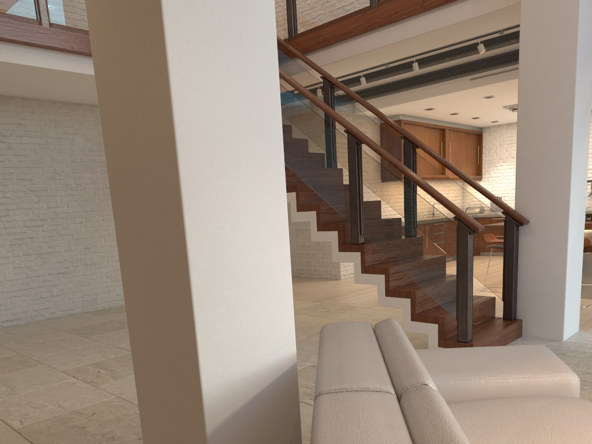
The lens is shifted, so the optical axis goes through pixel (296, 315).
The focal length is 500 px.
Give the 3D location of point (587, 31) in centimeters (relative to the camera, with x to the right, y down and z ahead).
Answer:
(231, -226, 401)

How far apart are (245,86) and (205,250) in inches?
21.7

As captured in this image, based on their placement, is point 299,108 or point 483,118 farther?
point 483,118

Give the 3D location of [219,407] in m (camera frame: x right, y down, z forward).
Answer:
(-0.26, 0.31, 1.69)

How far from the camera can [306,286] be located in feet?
27.6

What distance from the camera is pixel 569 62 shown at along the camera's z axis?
3.95 m

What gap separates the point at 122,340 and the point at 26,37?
317cm

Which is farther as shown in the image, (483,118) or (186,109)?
(483,118)

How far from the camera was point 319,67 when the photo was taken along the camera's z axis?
5.56 meters

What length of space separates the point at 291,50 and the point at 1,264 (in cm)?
443

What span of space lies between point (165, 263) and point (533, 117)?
3817mm

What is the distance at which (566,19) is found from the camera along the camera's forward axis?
391 cm

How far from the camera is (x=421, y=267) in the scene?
4121 mm

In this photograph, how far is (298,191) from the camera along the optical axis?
4.83 metres

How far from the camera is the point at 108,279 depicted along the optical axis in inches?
293

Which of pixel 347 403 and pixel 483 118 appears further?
pixel 483 118

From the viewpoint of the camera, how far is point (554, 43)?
157 inches

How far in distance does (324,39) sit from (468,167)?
645 cm

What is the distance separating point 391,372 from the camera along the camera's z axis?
63.6 inches

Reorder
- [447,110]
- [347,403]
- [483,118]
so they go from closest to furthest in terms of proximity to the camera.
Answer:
1. [347,403]
2. [447,110]
3. [483,118]

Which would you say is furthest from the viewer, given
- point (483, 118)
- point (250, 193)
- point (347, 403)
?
point (483, 118)

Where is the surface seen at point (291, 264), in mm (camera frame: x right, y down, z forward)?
(-83, -987, 9668)

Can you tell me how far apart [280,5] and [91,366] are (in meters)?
4.82
